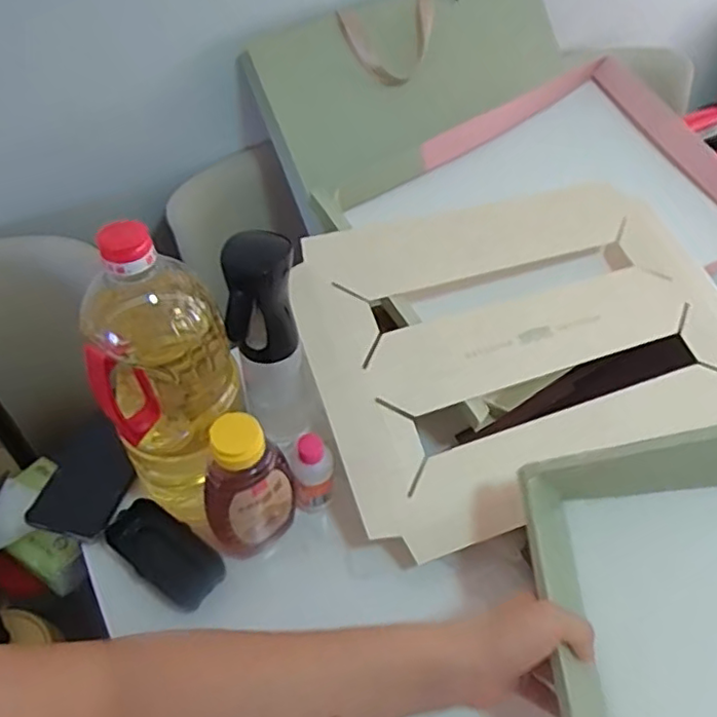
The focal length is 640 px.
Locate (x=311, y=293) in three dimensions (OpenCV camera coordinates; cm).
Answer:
(-4.3, -6.1, 59.2)

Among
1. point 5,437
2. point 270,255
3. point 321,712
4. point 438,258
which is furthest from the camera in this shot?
point 5,437

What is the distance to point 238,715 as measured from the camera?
38.3 centimetres

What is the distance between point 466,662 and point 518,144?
1.905 feet

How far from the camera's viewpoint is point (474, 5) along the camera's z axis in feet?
2.661

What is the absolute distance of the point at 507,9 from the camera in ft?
2.658

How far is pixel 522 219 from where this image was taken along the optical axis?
2.205 feet

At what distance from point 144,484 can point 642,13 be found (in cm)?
125.9

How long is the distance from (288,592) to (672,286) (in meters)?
0.484

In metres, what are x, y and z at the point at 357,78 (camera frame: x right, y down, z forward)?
(-0.001, -0.345, 0.784)

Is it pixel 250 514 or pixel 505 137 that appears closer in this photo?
pixel 250 514

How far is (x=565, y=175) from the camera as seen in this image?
0.754m

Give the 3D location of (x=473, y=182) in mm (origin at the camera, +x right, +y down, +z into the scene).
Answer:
(134, -207, 748)

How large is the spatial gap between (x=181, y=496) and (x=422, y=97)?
57.9 centimetres

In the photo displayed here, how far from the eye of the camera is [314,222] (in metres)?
0.743

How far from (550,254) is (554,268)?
3.4cm

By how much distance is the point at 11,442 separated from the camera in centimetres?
73.8

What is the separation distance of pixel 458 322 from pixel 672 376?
210mm

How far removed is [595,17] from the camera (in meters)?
1.201

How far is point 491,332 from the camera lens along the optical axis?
60.8 centimetres

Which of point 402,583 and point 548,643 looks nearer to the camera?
point 548,643

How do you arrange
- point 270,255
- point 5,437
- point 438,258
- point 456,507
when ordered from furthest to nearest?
point 5,437 > point 438,258 > point 456,507 > point 270,255

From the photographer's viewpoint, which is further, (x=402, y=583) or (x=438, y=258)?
(x=438, y=258)
